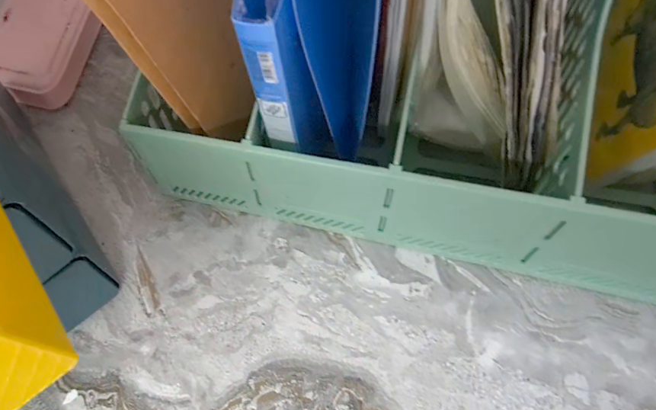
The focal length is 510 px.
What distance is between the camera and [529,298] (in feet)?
1.139

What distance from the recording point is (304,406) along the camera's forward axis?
0.319 meters

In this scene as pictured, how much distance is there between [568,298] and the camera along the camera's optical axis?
347mm

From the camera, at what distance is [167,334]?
335 millimetres

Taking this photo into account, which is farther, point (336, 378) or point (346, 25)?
point (336, 378)

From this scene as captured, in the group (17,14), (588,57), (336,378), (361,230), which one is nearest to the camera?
(588,57)

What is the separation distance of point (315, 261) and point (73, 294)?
163 mm

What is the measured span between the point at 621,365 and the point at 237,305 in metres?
0.224

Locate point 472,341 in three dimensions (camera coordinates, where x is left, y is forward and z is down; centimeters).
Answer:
(-8.3, 33.7, 7.9)

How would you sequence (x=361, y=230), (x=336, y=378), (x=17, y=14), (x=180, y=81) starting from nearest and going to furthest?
(x=180, y=81) → (x=336, y=378) → (x=361, y=230) → (x=17, y=14)

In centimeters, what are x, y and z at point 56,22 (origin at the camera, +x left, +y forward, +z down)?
(23.0, 40.7, -14.6)

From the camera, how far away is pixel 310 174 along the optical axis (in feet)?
0.977

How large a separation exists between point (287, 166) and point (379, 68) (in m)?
0.065

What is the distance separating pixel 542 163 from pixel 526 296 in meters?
0.076

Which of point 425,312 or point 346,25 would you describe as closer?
point 346,25

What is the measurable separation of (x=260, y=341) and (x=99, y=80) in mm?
255

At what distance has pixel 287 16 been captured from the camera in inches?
9.22

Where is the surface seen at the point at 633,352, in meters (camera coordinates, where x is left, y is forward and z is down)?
(-0.166, 0.336, 0.081)

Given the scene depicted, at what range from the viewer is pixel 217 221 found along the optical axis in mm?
368

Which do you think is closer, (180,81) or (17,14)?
(180,81)

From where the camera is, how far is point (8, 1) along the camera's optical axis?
1.382ft

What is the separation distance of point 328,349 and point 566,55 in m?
0.196

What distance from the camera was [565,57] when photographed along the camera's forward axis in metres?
0.312
